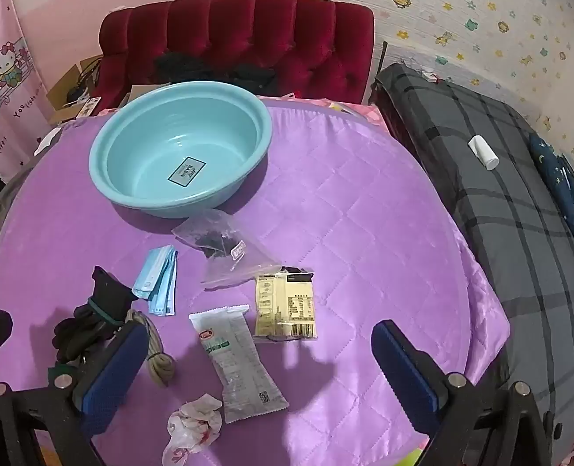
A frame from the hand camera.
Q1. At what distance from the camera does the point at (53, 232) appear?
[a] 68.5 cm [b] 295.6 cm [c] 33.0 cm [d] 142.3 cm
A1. c

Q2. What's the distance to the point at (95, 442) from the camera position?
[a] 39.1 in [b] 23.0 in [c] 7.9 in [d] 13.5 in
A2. c

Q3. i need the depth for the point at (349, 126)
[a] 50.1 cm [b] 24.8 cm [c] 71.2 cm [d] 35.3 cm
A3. a

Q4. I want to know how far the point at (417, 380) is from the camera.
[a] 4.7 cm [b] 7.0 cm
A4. b

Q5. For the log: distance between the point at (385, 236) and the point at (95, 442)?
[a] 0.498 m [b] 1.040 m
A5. a

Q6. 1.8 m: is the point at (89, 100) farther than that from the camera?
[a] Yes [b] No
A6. b

